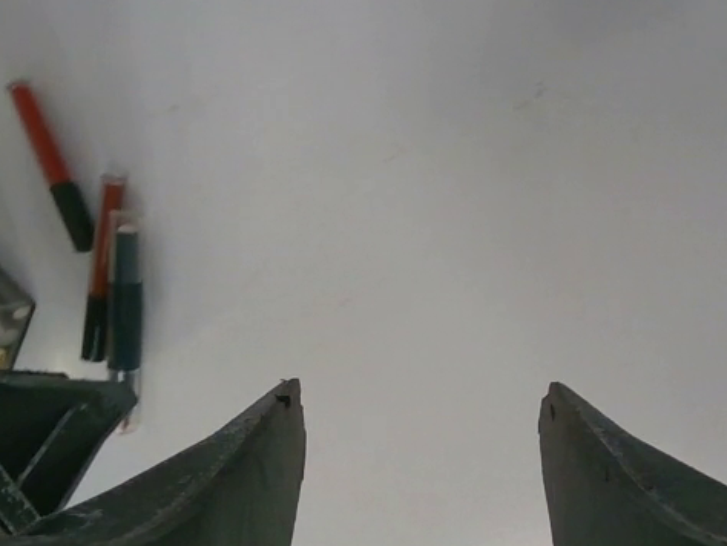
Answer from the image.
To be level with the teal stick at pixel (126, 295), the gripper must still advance 14.6 centimetres.
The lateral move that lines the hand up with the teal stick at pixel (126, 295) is 15.7 centimetres to the left.
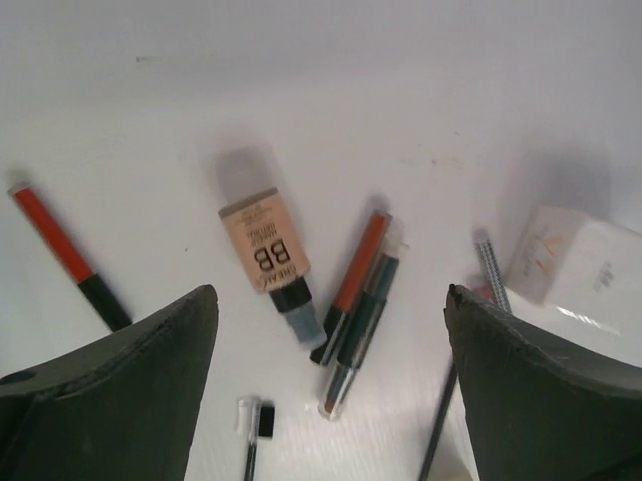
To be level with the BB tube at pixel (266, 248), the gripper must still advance 6.6 centimetres.
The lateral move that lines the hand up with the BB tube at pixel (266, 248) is 3.6 centimetres to the left.
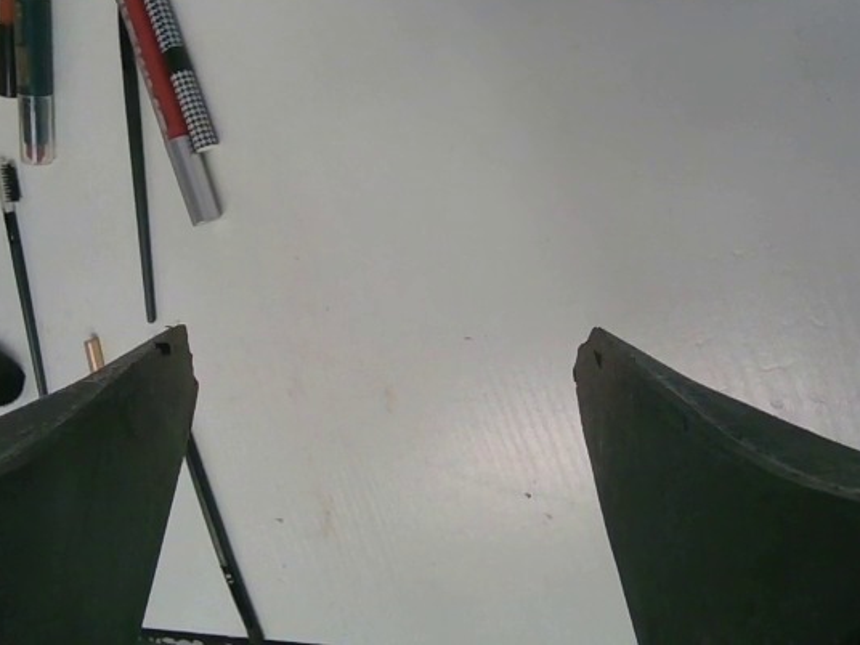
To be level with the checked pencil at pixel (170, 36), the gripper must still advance 18.3 centimetres.
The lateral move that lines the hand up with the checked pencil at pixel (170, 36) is 9.4 centimetres to the left.
